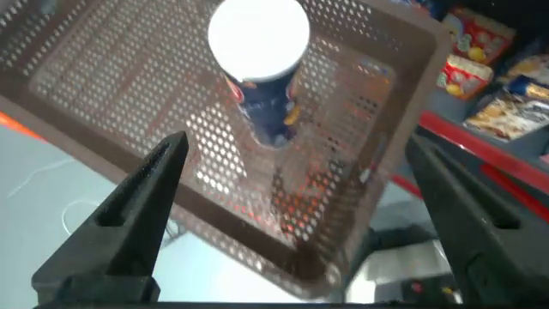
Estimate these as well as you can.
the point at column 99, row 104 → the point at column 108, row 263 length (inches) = 16.6
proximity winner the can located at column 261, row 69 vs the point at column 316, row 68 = can located at column 261, row 69
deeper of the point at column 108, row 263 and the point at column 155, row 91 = point at column 155, row 91
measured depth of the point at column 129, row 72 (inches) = 16.6
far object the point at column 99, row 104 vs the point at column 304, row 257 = point at column 99, row 104
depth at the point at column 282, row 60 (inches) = 7.8
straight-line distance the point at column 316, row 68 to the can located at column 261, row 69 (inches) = 9.5
